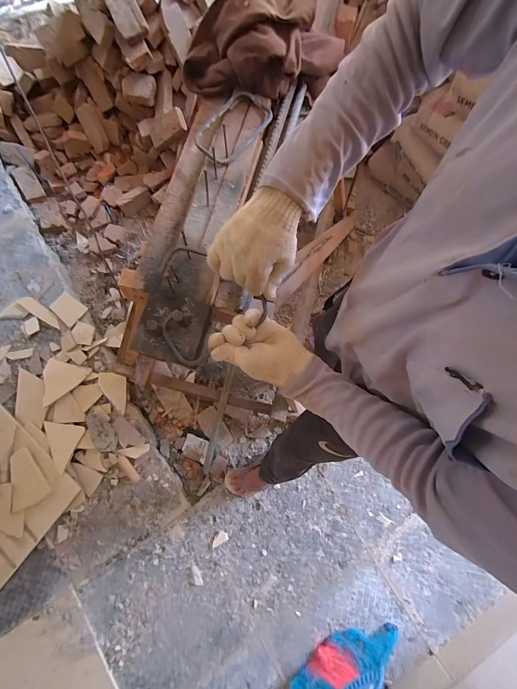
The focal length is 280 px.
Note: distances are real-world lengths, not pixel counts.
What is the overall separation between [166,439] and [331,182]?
3.767 feet

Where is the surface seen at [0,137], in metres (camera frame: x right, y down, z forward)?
(-1.342, -1.077, 1.435)

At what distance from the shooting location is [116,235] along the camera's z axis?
1345mm

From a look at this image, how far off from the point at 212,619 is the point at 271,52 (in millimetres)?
1588

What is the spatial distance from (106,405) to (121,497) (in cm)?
36.2

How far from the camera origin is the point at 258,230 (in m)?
0.339

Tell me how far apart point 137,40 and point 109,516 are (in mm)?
1874

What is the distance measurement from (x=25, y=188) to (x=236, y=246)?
5.306 feet

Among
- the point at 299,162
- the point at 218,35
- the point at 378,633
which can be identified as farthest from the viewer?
the point at 378,633

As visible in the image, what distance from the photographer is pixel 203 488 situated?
1.148 m

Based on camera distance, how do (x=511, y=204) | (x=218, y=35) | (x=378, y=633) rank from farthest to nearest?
(x=378, y=633)
(x=218, y=35)
(x=511, y=204)

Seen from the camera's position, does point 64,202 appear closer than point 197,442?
No

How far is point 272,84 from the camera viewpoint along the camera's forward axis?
497 millimetres

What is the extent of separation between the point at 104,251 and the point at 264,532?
1.406 metres

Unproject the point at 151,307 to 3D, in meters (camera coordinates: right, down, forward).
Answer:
(-0.166, -0.058, 0.427)

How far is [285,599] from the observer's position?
40.16 inches

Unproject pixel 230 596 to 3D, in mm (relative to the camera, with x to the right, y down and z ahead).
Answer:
(-101, 925, 1013)

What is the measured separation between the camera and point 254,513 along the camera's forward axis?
107.9 centimetres

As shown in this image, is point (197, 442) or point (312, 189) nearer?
point (312, 189)

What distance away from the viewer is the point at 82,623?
99.0 centimetres

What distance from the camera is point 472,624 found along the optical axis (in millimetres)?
1006

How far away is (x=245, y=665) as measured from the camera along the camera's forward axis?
99.8 centimetres

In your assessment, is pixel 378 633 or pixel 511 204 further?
pixel 378 633
